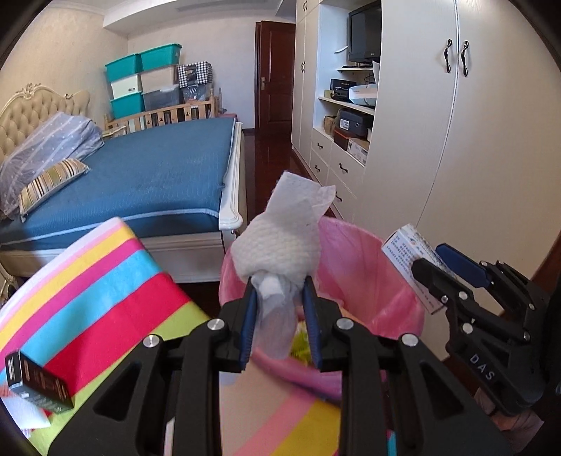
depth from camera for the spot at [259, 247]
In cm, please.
12.0 centimeters
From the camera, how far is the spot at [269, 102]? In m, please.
3.203 meters
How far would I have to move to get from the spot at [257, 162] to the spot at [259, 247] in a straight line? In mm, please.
2599 millimeters
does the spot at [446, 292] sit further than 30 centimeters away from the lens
no
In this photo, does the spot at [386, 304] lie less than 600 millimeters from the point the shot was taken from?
yes
